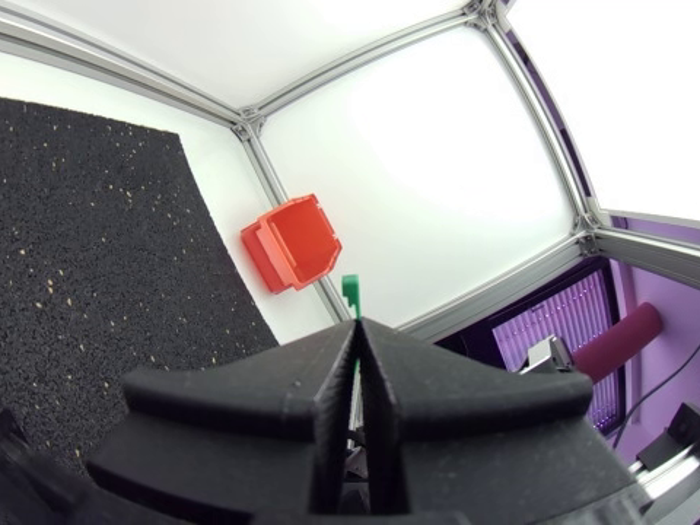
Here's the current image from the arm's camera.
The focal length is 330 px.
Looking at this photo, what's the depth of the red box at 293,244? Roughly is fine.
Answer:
77 cm or so.
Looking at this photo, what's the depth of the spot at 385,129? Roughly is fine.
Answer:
80 cm or so.
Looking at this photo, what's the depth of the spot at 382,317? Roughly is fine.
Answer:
91 cm or so.
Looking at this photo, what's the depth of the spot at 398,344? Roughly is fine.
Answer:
7 cm or so.
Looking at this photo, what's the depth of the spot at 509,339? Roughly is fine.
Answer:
264 cm or so.
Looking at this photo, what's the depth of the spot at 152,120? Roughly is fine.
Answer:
43 cm or so.
